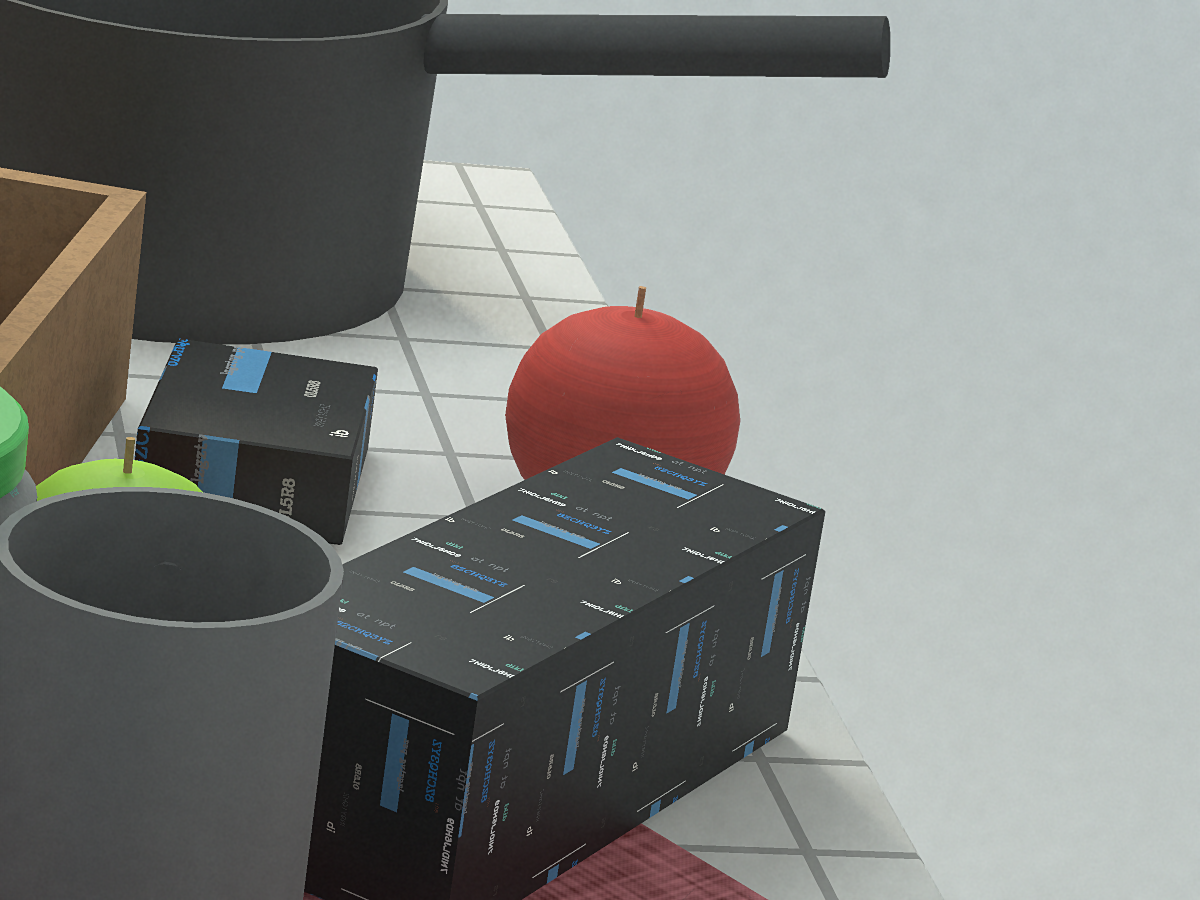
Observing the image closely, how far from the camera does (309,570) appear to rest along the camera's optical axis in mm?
872

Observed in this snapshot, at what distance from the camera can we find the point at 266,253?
131.5cm

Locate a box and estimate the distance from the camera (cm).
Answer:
[263, 429], 116.5 cm

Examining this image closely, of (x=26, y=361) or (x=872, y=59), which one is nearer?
(x=26, y=361)

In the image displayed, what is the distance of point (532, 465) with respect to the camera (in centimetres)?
118.8

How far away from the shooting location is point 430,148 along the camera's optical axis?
3793 mm

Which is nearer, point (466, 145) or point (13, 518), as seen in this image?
point (13, 518)

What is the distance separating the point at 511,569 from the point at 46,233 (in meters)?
0.315

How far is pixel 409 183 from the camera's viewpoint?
53.81 inches

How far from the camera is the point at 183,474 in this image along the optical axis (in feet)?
3.799

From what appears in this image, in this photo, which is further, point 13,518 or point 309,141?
point 309,141

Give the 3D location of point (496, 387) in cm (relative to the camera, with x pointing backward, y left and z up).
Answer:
(-132.1, 3.7, 2.3)

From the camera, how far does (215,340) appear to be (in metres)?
1.321

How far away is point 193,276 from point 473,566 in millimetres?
361

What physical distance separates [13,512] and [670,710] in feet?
0.696

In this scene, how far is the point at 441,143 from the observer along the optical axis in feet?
12.517

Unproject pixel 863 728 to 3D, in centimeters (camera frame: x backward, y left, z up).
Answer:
(-260.3, -18.8, -19.8)

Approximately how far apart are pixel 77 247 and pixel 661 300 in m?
2.280
